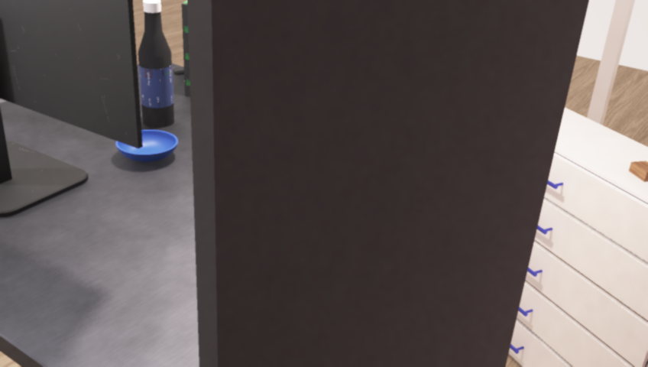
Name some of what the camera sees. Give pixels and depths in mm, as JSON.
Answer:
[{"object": "bowl", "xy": [150, 146], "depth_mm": 1233}, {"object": "bottle", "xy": [155, 70], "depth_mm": 1269}]

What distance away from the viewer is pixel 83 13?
862mm

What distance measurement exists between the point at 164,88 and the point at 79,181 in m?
0.28

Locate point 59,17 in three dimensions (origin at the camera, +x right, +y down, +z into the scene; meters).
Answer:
(-0.336, -0.211, 0.889)

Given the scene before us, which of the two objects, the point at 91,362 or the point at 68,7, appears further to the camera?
the point at 68,7

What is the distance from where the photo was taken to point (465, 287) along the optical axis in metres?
1.01

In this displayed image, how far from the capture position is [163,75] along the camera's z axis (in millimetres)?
1280

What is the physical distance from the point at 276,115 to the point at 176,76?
115.1 cm

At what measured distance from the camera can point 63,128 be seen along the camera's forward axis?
1292mm

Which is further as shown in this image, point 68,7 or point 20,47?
point 20,47

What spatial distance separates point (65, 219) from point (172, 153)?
0.868ft

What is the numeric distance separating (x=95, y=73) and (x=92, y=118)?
0.220 ft

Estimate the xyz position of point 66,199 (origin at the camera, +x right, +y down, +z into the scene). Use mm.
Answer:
(-391, 25, 1058)

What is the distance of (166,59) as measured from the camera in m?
1.27

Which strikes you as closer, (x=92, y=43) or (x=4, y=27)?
(x=92, y=43)

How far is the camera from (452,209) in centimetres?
86.1

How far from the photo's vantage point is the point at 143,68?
50.07 inches

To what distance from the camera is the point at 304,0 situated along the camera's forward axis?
48.0 cm
